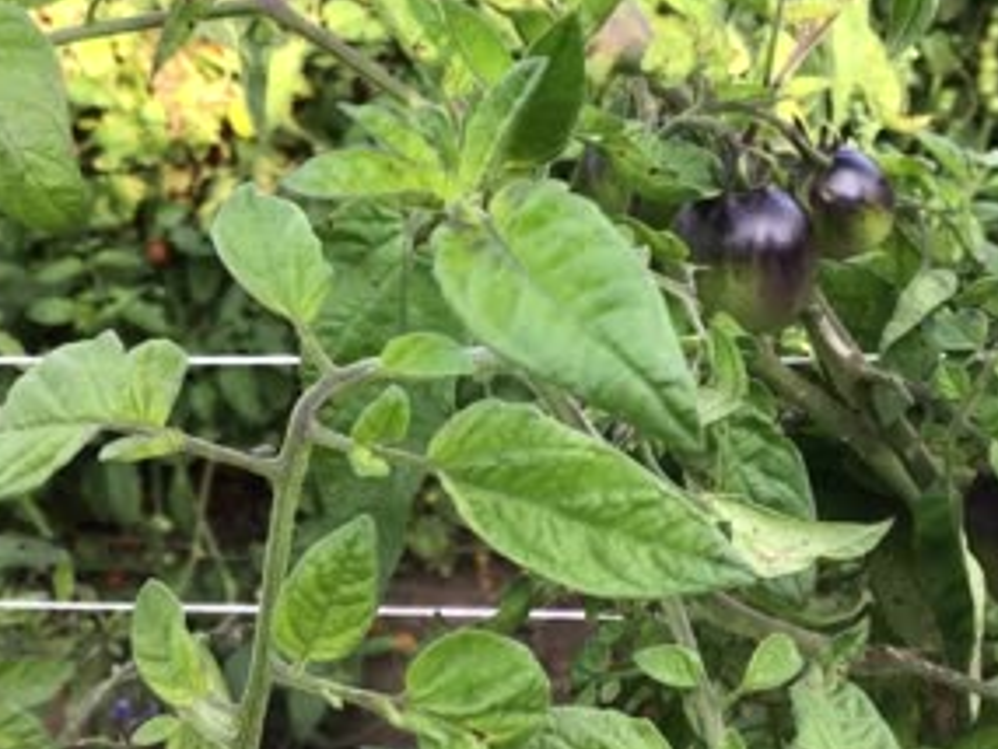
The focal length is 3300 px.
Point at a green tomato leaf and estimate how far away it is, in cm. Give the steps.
Position in the image: (576, 509)
Edges: (435, 439), (744, 582)
Span in the image = √((744 − 435)² + (582 − 439)²) = 340 px
Real span ≈ 7.7 cm
Depth = focal length × real span ÷ span in the image = 3300 × 7.7 ÷ 340 = 74.7 cm
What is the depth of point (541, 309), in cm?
69.8
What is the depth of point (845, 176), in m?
0.991
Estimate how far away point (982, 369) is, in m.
1.022
